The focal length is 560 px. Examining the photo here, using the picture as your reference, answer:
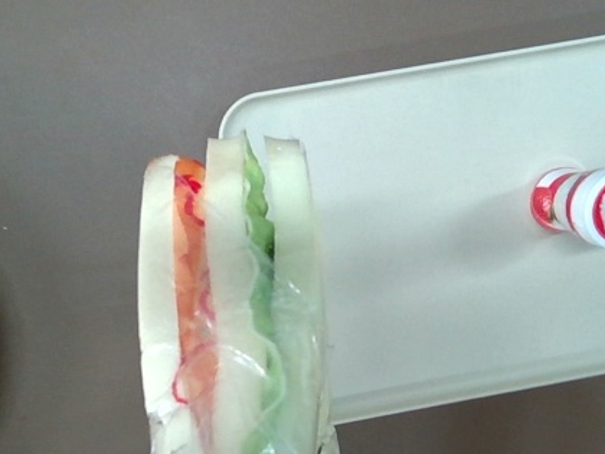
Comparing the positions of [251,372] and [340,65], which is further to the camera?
[340,65]

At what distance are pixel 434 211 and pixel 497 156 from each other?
0.206ft

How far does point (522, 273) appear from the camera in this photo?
0.445 m

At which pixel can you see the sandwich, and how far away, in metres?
(231, 355), 0.118 metres

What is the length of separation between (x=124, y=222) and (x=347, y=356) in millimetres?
203

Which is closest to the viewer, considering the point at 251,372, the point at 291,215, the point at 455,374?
the point at 251,372

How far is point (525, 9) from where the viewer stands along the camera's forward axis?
1.385ft

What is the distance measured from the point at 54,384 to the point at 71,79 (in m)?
0.234

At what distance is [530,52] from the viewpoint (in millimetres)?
425

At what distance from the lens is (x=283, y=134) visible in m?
0.417

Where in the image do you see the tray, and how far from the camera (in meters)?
(440,225), 0.435 meters

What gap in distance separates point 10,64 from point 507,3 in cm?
36.2

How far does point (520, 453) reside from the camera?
0.466 metres

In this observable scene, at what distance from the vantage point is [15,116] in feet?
1.324

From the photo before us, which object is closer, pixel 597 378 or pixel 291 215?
pixel 291 215

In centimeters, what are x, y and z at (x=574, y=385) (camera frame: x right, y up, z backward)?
(22.5, -13.2, -46.1)

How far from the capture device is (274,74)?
414 millimetres

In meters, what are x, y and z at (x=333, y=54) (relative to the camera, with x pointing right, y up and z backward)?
(0.022, 0.125, -0.416)

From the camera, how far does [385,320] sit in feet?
1.447
